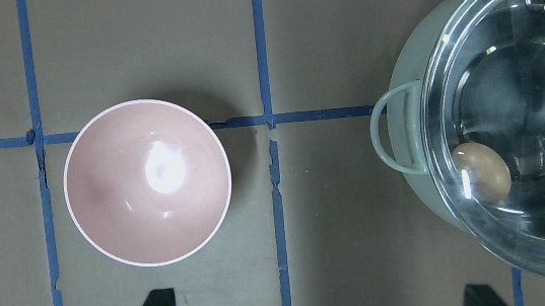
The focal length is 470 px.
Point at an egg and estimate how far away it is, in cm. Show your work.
Pixel: (483, 169)
Edge pixels: (473, 143), (493, 202)
Size in the image = sqrt((493 - 473)^2 + (202 - 143)^2) = 62 px
Real size: about 5.3 cm
Depth = focal length * real size / size in the image = 470 * 5.3 / 62 = 40.2 cm
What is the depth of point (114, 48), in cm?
47.8
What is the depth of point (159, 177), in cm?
47.5
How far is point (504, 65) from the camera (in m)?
0.430
